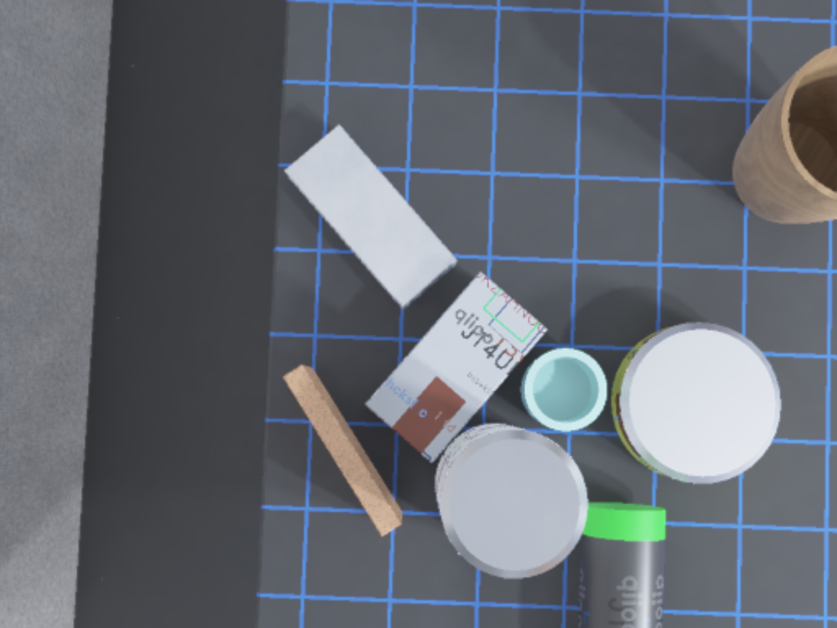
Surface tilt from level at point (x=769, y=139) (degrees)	88
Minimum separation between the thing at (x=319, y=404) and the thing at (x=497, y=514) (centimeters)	2.1
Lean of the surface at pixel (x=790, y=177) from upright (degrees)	1
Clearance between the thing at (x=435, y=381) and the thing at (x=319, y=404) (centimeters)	1.5
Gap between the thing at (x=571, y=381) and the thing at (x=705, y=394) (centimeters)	0.7
